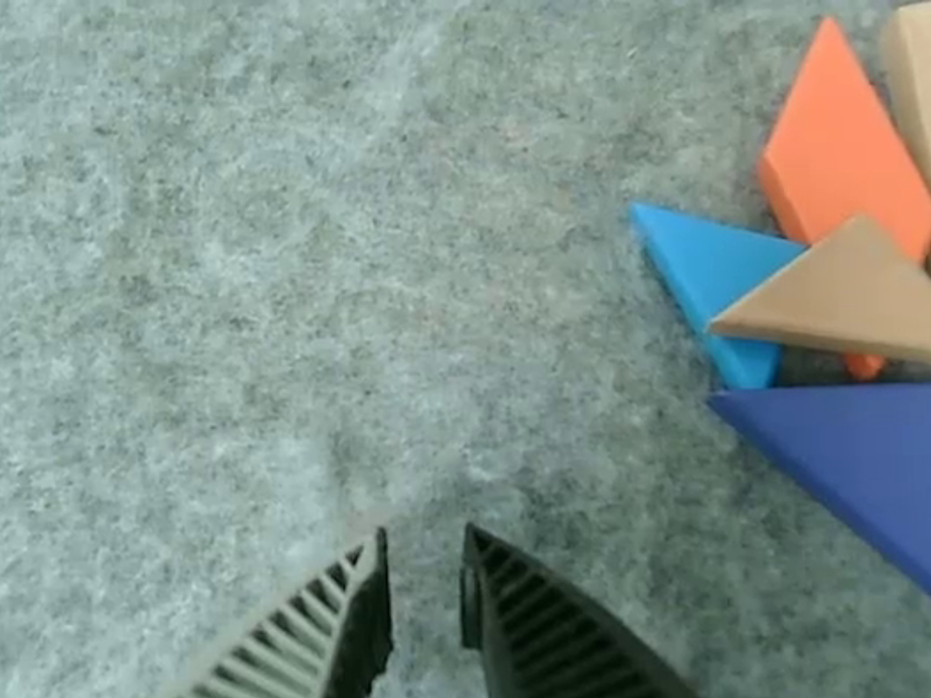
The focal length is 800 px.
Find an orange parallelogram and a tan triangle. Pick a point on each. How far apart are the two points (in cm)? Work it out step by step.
Orange parallelogram: at (845, 149), depth ≈ 16.0 cm
Tan triangle: at (854, 302), depth ≈ 14.4 cm
Difference in the image plane ≈ 3.3 cm
Depth difference = 16.0 - 14.4 = 1.6 cm
Distance = √(difference in the image plane² + depth difference²) = √(3.3² + 1.6²) = 3.7 cm
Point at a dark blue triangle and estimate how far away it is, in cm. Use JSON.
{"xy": [907, 468], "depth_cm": 14.1}
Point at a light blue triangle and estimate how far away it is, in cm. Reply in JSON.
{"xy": [703, 266], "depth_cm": 15.2}
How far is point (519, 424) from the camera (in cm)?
15.3
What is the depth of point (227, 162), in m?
0.174
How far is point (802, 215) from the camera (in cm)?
15.6
